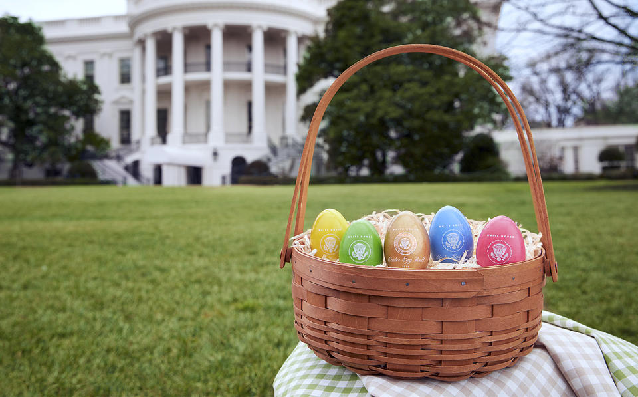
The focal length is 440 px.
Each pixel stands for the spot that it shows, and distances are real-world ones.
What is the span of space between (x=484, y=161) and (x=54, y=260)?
16081mm

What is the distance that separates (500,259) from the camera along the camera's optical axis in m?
1.01

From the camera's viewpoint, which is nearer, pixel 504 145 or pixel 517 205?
pixel 517 205

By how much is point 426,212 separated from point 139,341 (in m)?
4.48

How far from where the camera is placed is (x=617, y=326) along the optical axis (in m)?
2.23

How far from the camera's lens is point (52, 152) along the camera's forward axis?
70.3 feet

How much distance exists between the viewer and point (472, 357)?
89 cm

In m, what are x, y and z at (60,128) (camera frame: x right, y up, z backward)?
(-12.66, 3.42, -21.59)

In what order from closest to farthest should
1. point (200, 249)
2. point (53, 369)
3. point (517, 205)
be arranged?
point (53, 369) < point (200, 249) < point (517, 205)

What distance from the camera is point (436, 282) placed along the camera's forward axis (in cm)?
84

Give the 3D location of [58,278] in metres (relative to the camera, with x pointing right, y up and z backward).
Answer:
(-1.88, -0.58, -3.18)

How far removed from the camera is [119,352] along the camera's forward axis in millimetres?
1965

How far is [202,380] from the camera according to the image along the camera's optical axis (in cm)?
173

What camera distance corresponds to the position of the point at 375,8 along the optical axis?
17.2m

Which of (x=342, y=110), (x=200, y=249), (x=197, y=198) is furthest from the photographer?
(x=342, y=110)

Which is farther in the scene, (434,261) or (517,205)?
(517,205)

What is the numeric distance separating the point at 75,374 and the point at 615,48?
1023cm

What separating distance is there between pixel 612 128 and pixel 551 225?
945 inches

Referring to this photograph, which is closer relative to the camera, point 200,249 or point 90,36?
point 200,249

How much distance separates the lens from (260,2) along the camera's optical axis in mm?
22312

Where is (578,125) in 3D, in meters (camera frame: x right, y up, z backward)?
(16.36, 4.61, -27.77)

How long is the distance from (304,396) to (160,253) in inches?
129

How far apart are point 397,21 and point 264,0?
833cm
